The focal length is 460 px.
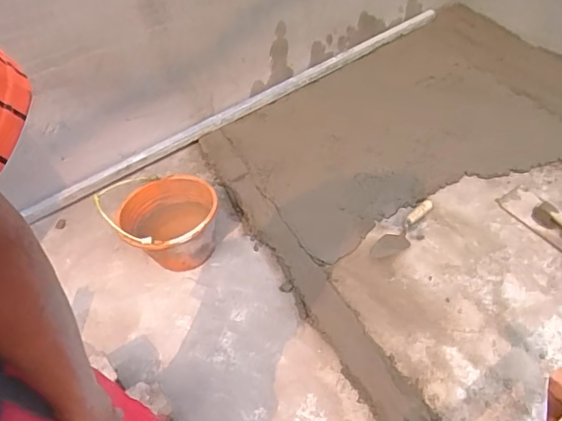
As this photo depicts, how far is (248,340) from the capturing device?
128.2 centimetres

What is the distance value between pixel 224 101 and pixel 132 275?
2.371ft

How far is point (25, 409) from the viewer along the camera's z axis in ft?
1.48

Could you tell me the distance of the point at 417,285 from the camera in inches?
52.23

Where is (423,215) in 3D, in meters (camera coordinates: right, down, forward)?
(0.455, 0.016, 1.450)

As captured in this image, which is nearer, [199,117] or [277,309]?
[277,309]

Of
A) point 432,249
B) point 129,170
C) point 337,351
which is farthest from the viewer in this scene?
point 129,170

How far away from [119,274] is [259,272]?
456mm

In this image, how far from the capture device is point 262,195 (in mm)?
1573

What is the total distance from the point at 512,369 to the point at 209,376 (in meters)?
0.79

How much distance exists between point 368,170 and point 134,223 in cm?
82.9

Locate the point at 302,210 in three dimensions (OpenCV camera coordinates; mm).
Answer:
(70, 1, 1511)

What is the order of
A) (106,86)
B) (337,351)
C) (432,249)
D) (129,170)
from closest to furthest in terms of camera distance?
1. (337,351)
2. (432,249)
3. (106,86)
4. (129,170)

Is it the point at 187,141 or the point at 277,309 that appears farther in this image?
the point at 187,141

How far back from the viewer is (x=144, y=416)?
2.491 feet

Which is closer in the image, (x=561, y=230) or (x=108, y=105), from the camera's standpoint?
(x=561, y=230)

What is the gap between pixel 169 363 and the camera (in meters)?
1.29

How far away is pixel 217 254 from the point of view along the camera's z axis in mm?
1485

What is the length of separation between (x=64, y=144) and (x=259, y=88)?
0.72m

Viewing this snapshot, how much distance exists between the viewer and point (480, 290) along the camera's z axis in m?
1.28

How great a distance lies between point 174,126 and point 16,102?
1442 millimetres

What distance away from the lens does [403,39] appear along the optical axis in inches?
76.86

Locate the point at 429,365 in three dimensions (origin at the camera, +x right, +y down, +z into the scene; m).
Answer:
(0.383, 0.400, 1.165)
